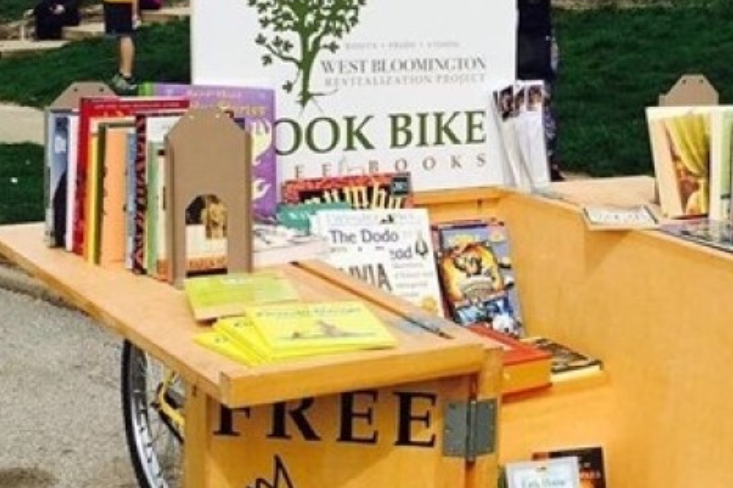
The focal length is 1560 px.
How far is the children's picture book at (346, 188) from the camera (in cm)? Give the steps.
Edges: (280, 192), (411, 188)
Actual span ≈ 35.0 cm
Apparent span = √((411 - 280)² + (192 - 188)²) = 131 px
Depth = focal length × actual span / apparent span = 1560 × 35.0 / 131 = 416.8 cm
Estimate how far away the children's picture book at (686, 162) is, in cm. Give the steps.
Edges: (681, 106), (681, 218)
Actual span ≈ 28.3 cm
Apparent span = 218 - 106 = 112 px
Depth = focal length × actual span / apparent span = 1560 × 28.3 / 112 = 394.2 cm
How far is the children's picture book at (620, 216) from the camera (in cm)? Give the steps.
Edges: (584, 218), (657, 217)
Actual span ≈ 17.8 cm
Apparent span = √((657 - 584)² + (218 - 217)²) = 73 px
Depth = focal length × actual span / apparent span = 1560 × 17.8 / 73 = 380.4 cm
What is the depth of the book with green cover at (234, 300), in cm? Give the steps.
Edges: (187, 302), (290, 282)
Actual span ≈ 19.8 cm
Apparent span = √((290 - 187)² + (302 - 282)²) = 105 px
Depth = focal length × actual span / apparent span = 1560 × 19.8 / 105 = 294.2 cm
